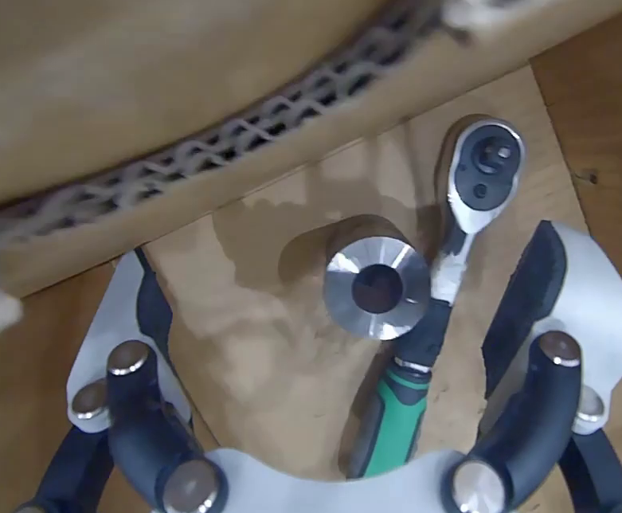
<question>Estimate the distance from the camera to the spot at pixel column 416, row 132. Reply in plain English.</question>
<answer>Depth: 18.1 cm.</answer>
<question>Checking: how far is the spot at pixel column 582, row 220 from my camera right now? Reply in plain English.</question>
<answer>Roughly 18.4 cm from the viewpoint.</answer>
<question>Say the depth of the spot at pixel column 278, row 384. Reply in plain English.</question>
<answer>That's 21.9 cm.</answer>
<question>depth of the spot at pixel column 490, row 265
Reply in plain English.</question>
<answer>About 19.6 cm from the camera.</answer>
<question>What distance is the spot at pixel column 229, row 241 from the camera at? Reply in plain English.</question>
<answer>20.3 cm.</answer>
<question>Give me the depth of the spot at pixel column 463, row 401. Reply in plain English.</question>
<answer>The depth is 21.3 cm.</answer>
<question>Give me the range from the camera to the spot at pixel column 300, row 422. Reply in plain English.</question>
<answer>It's roughly 22.4 cm from the lens.</answer>
